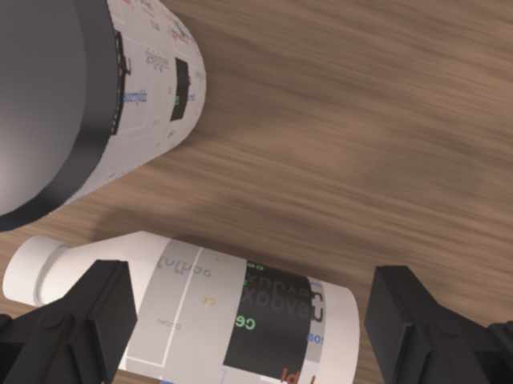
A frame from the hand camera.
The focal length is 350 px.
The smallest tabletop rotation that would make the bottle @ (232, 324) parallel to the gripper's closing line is 15 deg.
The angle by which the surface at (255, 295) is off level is 59 deg.
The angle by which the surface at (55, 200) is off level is 45 deg.
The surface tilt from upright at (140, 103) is 0 deg.
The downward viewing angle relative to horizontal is 75 deg.
